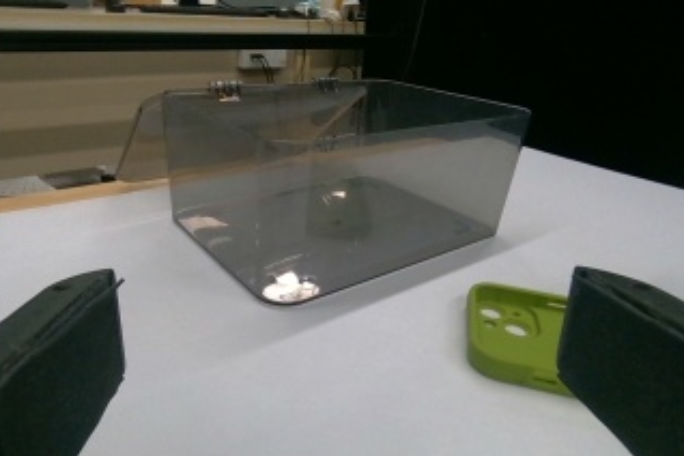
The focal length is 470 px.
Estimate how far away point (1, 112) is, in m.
1.229
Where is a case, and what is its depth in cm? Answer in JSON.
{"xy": [521, 334], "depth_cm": 26.1}
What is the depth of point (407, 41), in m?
1.456
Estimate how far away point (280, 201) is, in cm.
24.3
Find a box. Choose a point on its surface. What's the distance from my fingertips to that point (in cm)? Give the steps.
Where the fingertips would meet: pixel (329, 288), depth: about 11.4 cm
Box: pixel (338, 183), depth: about 25.5 cm
Ahead = object depth - fingertip depth = 25.5 - 11.4 = 14.1 cm
Right of the fingertips: about 1.7 cm
Down from the fingertips: about -4.8 cm
Total distance = sqrt(ahead^2 + right^2 + down^2) = sqrt(14.1^2 + 1.7^2 + (-4.8)^2) = 15.0 cm
